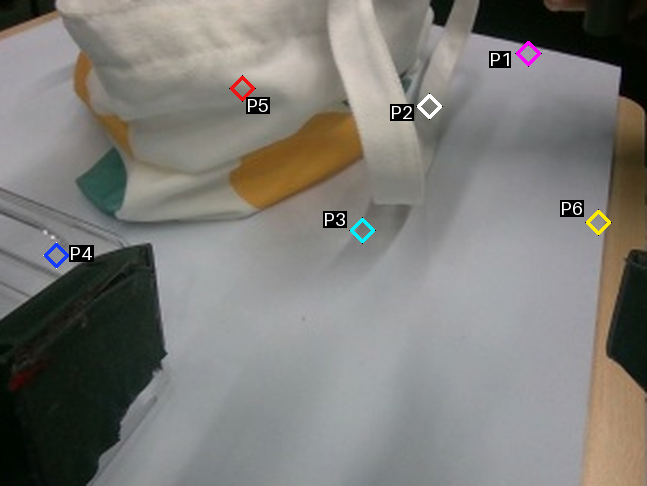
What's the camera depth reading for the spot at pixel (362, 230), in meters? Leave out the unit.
0.27
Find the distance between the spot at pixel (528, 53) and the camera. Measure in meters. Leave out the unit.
0.46
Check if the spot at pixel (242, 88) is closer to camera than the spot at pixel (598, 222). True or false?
True
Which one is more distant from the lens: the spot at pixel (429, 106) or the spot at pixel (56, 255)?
spot at pixel (429, 106)
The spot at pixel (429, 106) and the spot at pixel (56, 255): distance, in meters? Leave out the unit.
0.26
